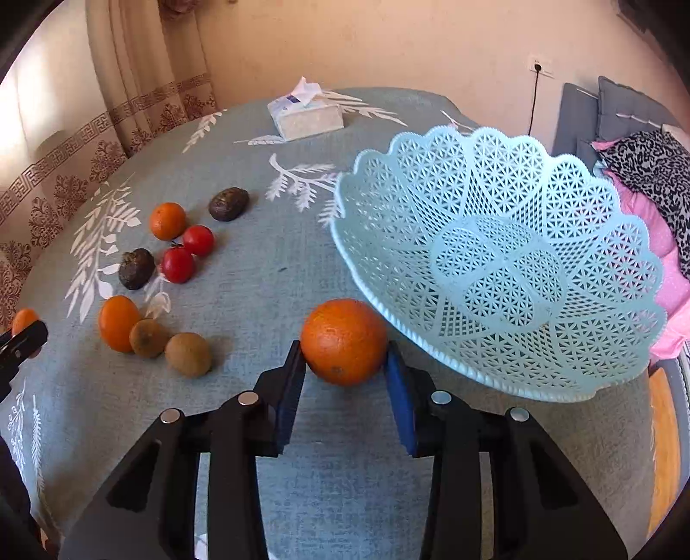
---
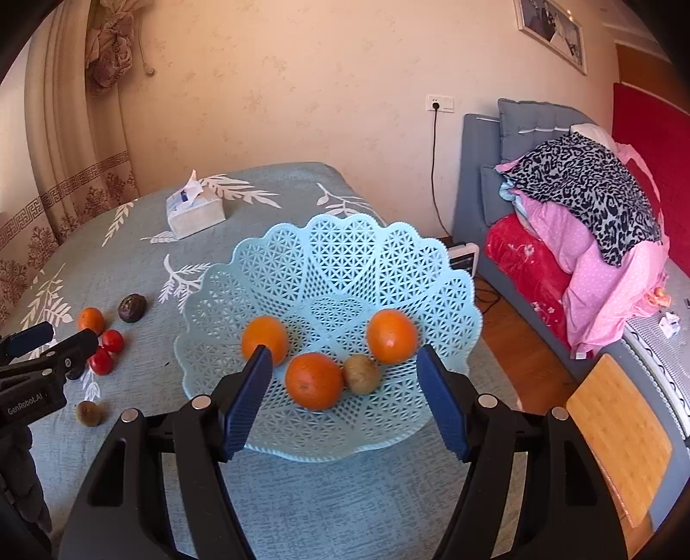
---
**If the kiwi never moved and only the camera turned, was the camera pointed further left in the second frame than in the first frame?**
yes

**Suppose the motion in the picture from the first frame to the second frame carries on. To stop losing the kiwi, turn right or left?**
right

